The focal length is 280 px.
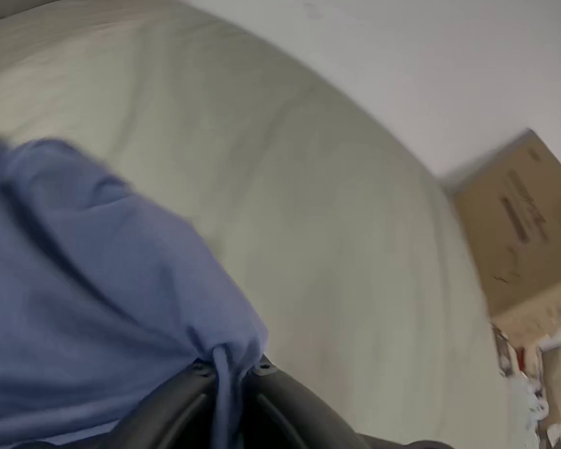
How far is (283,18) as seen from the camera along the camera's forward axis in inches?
27.62

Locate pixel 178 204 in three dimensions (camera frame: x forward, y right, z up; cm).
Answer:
(25.1, -9.7, 2.0)

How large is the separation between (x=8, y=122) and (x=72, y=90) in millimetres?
91

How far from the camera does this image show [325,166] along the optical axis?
1.549 feet

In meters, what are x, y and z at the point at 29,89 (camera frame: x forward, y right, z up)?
(0.201, -0.278, 0.166)

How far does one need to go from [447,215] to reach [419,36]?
1.997 feet

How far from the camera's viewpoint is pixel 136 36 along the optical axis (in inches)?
14.76

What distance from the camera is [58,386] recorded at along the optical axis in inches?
4.33

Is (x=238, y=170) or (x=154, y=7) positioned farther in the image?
(x=154, y=7)

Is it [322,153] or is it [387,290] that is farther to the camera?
[322,153]

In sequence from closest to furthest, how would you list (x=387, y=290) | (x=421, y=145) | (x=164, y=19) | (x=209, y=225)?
(x=209, y=225), (x=387, y=290), (x=164, y=19), (x=421, y=145)

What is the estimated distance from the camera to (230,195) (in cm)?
29.9

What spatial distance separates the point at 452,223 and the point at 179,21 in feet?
3.431

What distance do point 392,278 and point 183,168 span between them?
34.9cm

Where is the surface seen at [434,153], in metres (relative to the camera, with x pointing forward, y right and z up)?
(0.989, 0.620, 0.282)

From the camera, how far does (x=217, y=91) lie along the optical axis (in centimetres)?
40.5

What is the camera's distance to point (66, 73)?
0.245 metres

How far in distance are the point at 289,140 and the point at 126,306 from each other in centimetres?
36.8

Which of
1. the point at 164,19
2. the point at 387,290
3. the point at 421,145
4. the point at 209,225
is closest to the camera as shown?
the point at 209,225

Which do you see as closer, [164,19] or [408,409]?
[408,409]

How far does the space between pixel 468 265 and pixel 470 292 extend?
5.87 inches

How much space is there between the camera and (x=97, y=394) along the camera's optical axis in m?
0.123

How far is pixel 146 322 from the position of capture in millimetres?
159
